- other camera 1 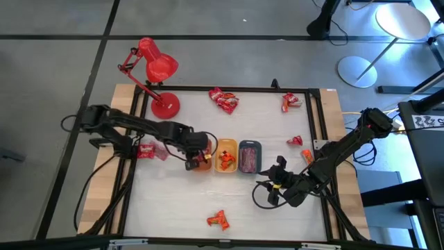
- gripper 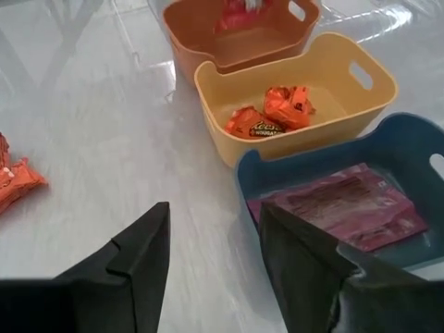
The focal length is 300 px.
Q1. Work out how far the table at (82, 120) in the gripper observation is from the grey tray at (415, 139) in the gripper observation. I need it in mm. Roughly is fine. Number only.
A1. 306

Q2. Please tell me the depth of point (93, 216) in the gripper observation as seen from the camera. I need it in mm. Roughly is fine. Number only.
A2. 249

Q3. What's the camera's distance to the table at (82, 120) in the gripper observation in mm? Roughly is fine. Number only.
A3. 311

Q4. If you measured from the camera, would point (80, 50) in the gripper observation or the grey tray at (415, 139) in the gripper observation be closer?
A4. grey tray at (415, 139) in the gripper observation

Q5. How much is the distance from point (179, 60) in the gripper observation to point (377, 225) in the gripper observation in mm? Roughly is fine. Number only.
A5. 236

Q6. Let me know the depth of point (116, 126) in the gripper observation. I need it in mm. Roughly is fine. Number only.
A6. 307

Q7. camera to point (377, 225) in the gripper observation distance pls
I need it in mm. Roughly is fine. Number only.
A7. 232

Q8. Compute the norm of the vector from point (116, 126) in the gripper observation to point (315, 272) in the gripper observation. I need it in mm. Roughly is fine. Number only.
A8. 278

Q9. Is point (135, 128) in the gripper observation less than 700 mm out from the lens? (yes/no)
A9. Yes

